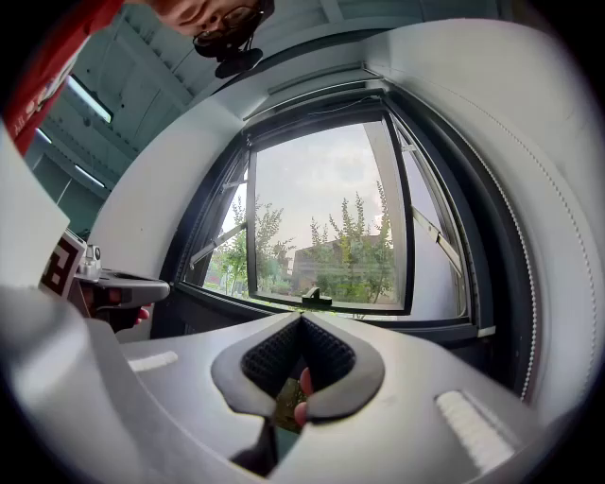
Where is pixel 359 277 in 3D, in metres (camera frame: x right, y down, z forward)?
(0.217, 0.129, 0.503)

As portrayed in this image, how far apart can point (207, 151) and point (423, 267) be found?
2.963ft

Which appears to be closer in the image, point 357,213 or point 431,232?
point 431,232

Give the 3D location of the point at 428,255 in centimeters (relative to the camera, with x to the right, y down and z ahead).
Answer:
(39.7, 4.1, 36.1)

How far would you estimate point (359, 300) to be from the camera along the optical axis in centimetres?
49.9

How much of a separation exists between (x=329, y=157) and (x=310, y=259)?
435mm

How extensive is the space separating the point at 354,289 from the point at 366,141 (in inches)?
23.44

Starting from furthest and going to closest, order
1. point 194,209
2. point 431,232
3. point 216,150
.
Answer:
point 216,150, point 194,209, point 431,232

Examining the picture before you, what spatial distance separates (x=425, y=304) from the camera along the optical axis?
1.227 feet

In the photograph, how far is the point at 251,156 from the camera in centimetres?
67.2

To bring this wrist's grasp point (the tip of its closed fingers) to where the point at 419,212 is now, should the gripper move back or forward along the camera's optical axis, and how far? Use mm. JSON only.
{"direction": "forward", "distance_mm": 243}

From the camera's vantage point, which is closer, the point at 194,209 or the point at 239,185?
the point at 194,209

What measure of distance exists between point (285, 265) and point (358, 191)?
42.3cm

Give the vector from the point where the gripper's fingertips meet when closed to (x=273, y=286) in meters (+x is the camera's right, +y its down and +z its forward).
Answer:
(-0.119, 0.152, 0.538)

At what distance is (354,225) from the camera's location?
1.688ft

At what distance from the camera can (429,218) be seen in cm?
30.7

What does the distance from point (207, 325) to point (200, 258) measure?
0.285m

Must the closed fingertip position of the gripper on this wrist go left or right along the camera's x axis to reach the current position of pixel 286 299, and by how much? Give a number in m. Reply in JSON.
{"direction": "left", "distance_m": 0.052}

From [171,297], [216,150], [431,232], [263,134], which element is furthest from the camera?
[263,134]

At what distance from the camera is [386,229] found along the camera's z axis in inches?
18.45

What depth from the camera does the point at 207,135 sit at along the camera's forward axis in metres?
0.456

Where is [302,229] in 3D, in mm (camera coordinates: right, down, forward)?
(9, -55, 591)

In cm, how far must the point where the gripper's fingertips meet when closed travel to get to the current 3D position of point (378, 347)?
6.7

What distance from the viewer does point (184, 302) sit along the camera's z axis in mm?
301

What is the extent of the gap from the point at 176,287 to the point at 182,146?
1.570 ft

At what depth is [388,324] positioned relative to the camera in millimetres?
146

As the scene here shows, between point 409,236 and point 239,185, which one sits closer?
point 409,236
